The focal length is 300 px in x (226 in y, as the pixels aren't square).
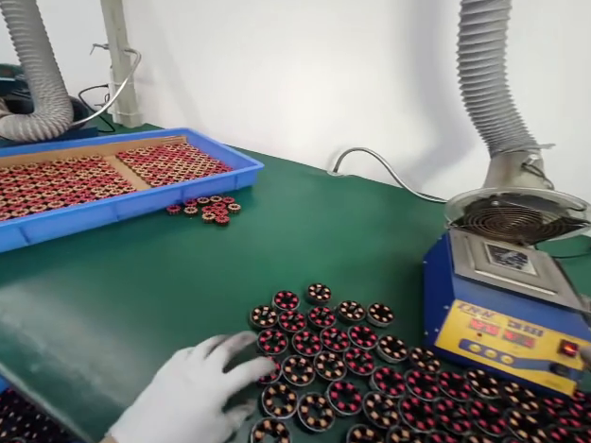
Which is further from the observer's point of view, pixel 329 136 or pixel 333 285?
pixel 329 136

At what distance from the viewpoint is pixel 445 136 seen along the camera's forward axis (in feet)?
2.449

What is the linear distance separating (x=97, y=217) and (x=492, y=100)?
749 mm

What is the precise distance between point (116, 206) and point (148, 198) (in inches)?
2.30

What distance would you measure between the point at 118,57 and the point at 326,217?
856 mm

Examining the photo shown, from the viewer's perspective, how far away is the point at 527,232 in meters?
0.510

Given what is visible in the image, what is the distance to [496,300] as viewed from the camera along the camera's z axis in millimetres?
432

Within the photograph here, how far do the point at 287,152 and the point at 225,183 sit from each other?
1.131 ft

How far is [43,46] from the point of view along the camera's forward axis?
51.5 cm

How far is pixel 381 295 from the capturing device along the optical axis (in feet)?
1.665

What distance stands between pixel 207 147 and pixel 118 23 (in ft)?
1.671

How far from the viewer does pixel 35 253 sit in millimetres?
455

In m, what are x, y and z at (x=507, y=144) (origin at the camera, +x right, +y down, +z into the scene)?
(0.377, -0.187, 0.574)

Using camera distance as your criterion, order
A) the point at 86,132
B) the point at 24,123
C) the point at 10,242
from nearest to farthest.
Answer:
the point at 10,242
the point at 24,123
the point at 86,132

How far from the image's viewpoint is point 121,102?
0.868m

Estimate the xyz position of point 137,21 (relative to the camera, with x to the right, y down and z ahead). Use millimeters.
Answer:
(-487, -820, 783)

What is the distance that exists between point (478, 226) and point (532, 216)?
0.072 metres

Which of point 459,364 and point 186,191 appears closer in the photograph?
point 459,364

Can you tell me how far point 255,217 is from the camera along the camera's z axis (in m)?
0.632

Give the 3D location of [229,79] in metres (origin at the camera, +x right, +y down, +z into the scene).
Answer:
(-0.193, -0.557, 0.816)

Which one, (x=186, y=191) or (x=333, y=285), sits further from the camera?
(x=186, y=191)

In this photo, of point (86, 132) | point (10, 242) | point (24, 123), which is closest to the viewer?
point (10, 242)

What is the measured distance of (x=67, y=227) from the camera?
0.469m
